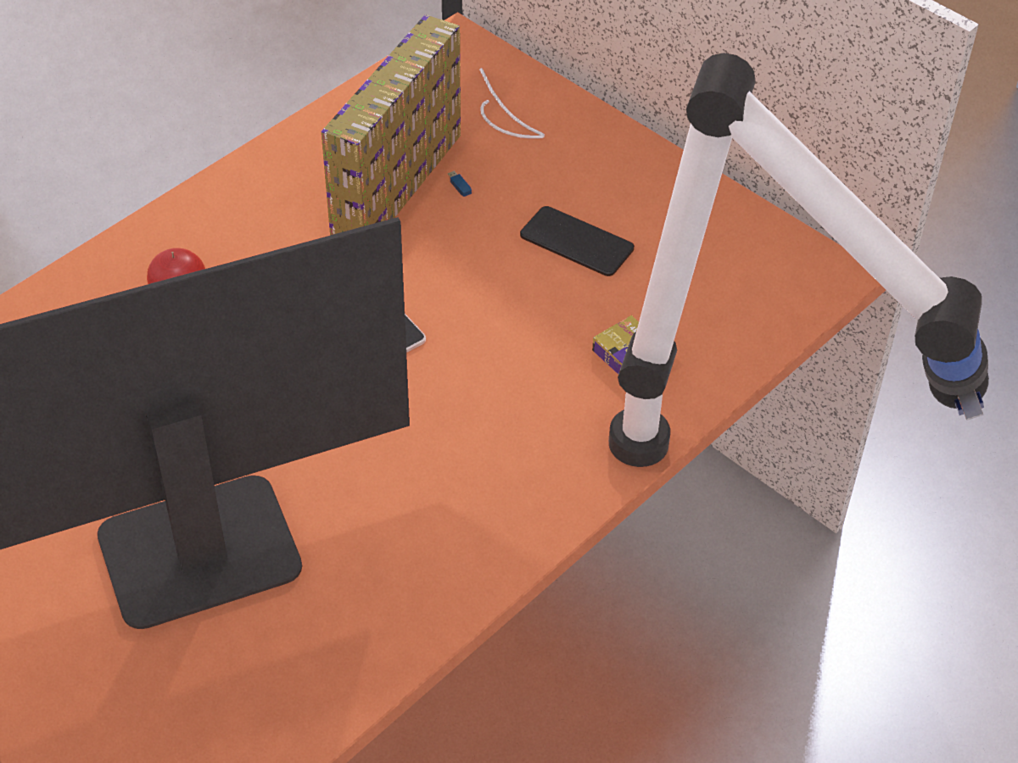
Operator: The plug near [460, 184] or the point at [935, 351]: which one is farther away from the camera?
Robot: the plug near [460, 184]
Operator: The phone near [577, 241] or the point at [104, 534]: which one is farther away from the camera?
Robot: the phone near [577, 241]
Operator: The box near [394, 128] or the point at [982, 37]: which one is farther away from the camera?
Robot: the point at [982, 37]
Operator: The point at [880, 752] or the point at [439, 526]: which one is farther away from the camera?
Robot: the point at [880, 752]
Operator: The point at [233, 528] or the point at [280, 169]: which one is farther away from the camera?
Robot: the point at [280, 169]
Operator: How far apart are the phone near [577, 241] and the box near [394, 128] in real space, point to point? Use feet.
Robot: 1.0 ft
